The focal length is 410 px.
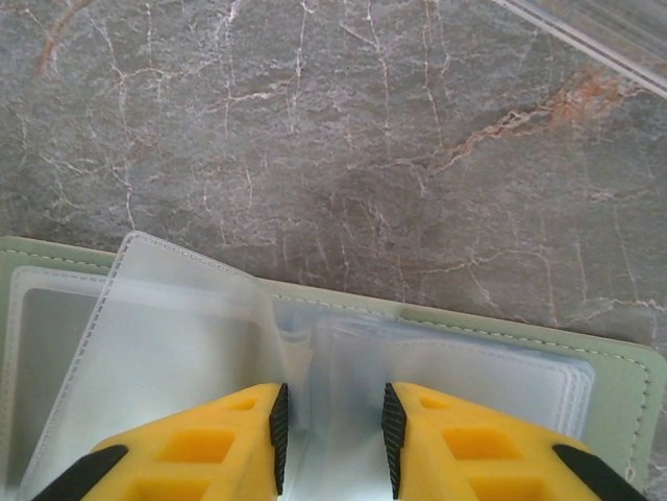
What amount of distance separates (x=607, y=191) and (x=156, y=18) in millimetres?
109

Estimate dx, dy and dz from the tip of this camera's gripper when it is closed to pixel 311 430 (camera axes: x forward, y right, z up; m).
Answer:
(0.001, -0.007, -0.007)

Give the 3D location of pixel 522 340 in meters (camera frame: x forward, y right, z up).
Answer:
(0.093, 0.042, -0.021)

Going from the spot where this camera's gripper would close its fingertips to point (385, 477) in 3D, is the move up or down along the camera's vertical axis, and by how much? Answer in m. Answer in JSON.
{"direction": "down", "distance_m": 0.017}

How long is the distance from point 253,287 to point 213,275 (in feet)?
0.034

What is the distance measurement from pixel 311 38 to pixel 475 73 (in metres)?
0.037

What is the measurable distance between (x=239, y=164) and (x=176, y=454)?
0.061 m

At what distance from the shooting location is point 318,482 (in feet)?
0.311

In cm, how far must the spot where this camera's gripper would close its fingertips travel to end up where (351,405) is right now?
0.3

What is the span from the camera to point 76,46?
96mm

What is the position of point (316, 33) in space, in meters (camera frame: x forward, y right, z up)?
(0.091, -0.005, 0.048)

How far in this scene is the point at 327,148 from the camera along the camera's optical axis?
93mm

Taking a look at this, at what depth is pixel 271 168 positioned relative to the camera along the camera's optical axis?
0.095 meters

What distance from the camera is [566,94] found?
0.087 meters

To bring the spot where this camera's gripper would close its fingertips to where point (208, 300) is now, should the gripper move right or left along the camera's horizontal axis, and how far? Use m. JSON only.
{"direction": "left", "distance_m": 0.031}

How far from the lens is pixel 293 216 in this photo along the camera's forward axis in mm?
96

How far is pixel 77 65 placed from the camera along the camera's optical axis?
0.318ft

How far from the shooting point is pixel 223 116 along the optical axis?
0.311ft

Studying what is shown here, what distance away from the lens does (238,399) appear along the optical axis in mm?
80

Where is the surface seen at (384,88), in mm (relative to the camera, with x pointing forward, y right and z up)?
(91, 10, 35)

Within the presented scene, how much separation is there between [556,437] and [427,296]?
0.125ft
